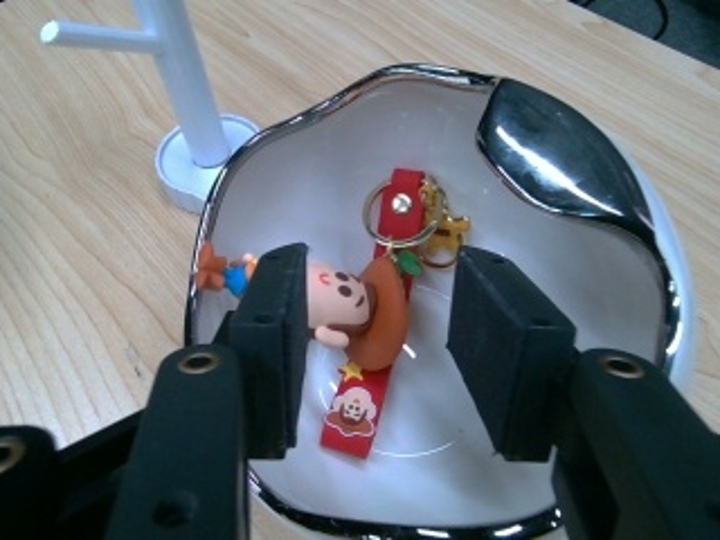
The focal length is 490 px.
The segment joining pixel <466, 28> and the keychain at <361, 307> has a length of 24.6 centimeters.
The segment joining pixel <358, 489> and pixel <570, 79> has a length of 26.1 centimeters.
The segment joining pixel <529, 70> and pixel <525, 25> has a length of 4.6 centimeters.
